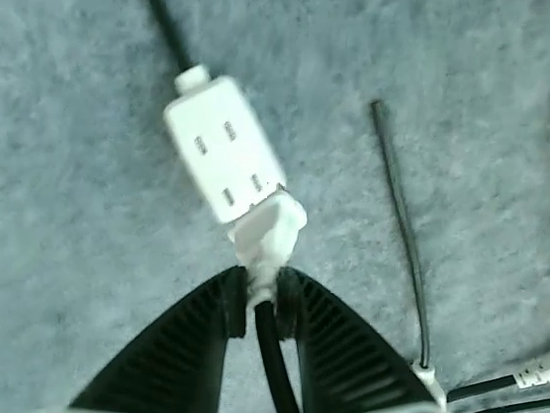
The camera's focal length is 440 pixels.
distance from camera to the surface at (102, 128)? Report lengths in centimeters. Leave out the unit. 17.7
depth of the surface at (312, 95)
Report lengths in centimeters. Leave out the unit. 17.5
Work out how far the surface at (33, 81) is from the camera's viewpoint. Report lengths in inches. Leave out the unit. 6.6
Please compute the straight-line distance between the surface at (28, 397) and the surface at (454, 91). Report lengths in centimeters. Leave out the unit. 24.1
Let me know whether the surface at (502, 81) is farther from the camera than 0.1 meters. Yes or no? yes
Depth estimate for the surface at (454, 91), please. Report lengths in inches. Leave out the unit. 7.0
